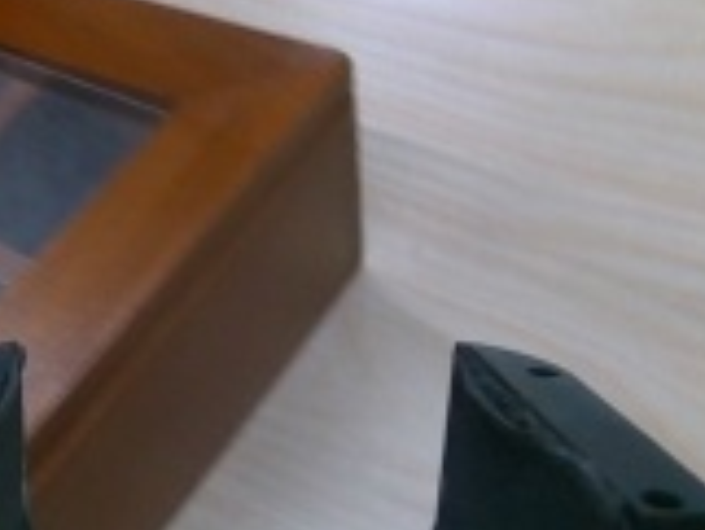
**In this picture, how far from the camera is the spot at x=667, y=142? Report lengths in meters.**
0.259

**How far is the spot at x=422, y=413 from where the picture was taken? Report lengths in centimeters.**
21.3

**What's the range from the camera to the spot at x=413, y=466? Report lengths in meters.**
0.205

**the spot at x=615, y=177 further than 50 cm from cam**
no

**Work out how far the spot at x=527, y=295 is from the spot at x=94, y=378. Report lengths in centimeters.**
11.1

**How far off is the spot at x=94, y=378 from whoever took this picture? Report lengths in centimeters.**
15.7

